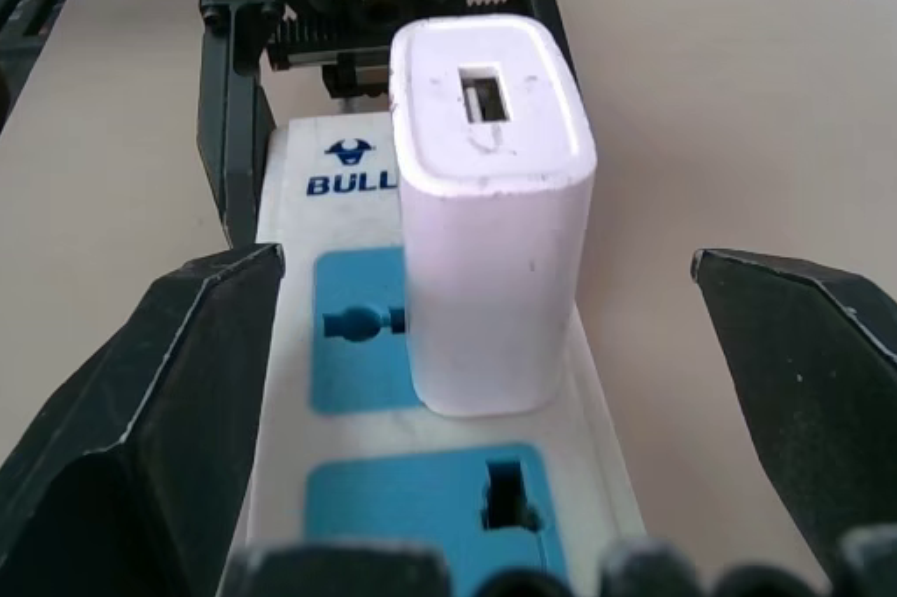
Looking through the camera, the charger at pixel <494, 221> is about 8.7 cm away.
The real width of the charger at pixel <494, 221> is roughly 2.5 cm.
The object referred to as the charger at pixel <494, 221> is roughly 6.2 cm long.
